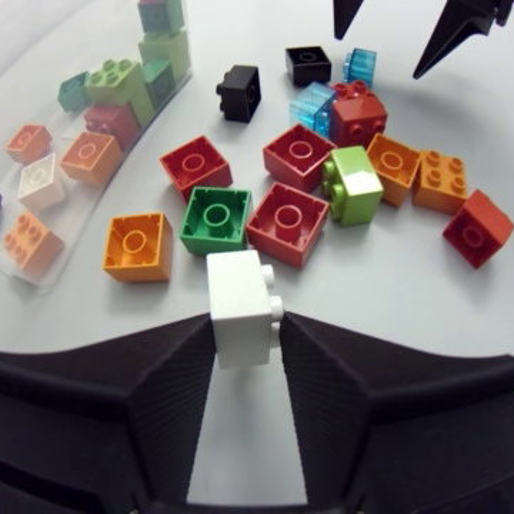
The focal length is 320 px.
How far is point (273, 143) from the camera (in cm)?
18.3
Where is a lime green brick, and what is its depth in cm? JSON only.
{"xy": [351, 184], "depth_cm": 15.3}
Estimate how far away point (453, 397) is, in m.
0.038
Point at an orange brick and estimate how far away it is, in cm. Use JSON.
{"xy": [139, 237], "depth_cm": 16.6}
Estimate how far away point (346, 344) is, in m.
0.064
